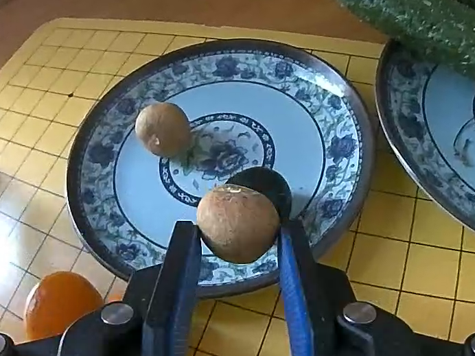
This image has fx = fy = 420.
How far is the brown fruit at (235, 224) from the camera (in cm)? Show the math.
True size ≈ 2.1 cm
Edge pixels: (224, 259), (247, 188)
Size in pixels = √((247 - 224)² + (259 - 188)²) = 75 px
Distance = focal length · true size / size in pixels = 420 · 2.1 / 75 = 11.8 cm
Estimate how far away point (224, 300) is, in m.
0.16
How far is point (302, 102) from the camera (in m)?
0.22
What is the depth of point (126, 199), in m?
0.20
